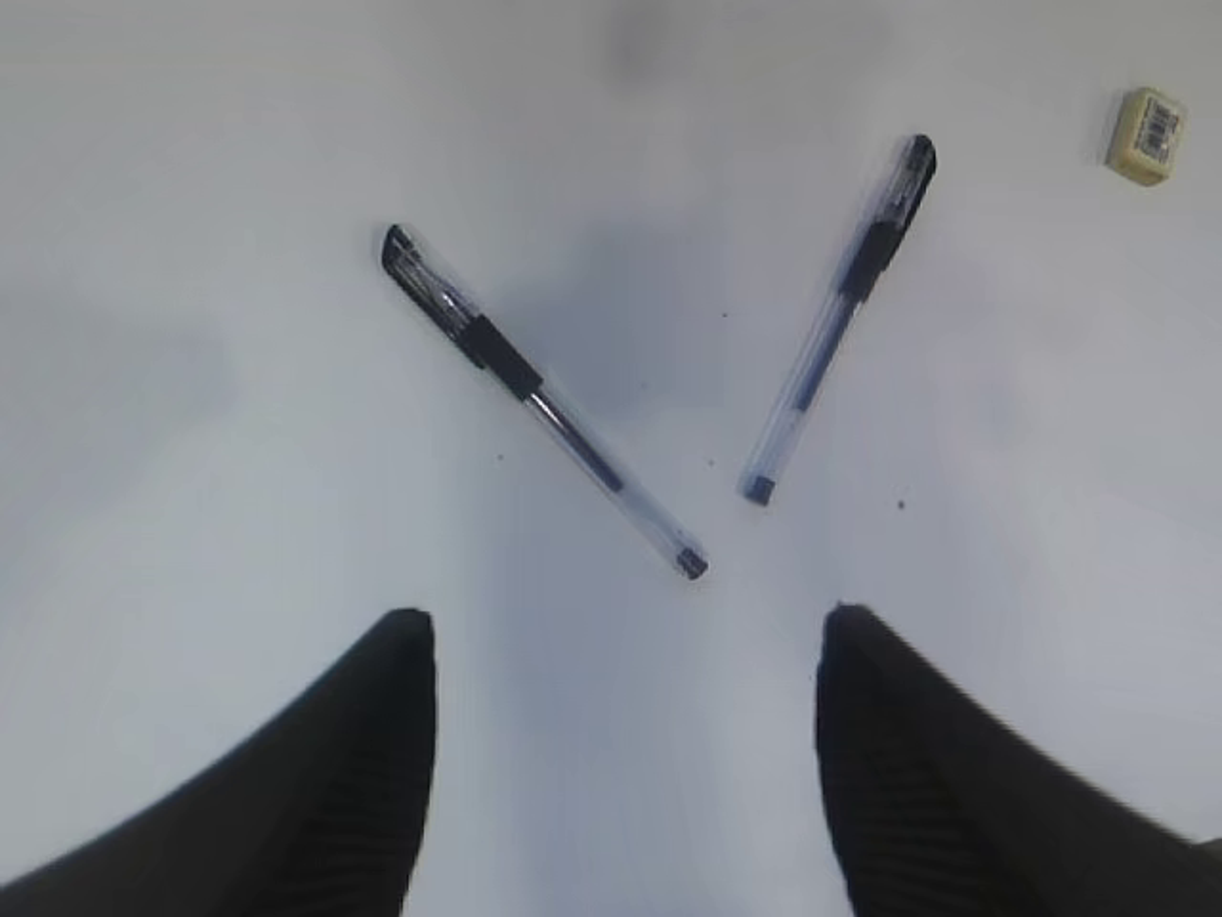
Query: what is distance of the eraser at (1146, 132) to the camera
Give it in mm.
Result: About 362 mm from the camera.
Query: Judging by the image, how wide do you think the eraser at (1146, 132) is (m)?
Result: 0.024 m, roughly.
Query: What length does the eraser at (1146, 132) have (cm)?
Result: Estimated 3.4 cm.
